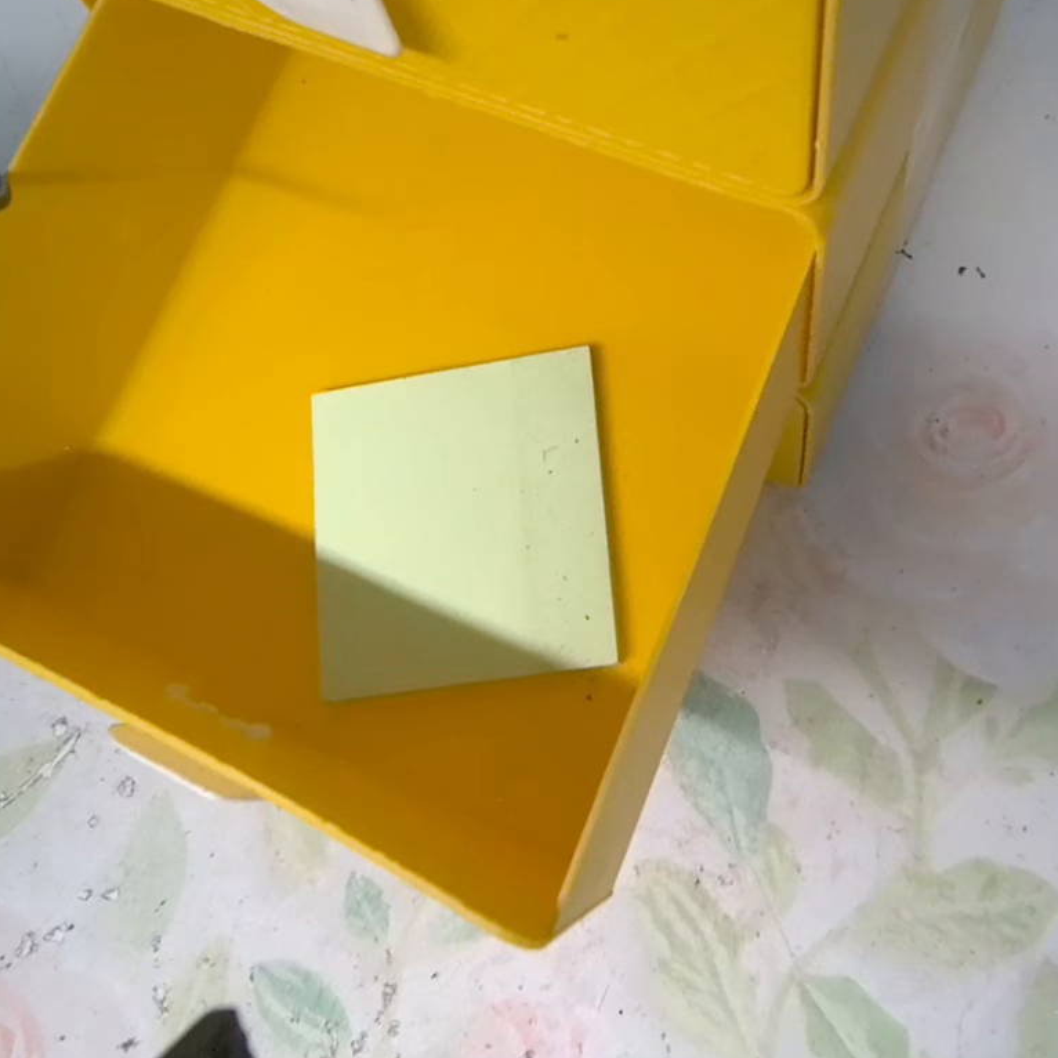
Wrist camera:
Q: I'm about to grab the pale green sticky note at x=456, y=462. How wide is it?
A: about 0.076 metres
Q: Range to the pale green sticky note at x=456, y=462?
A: about 0.239 metres
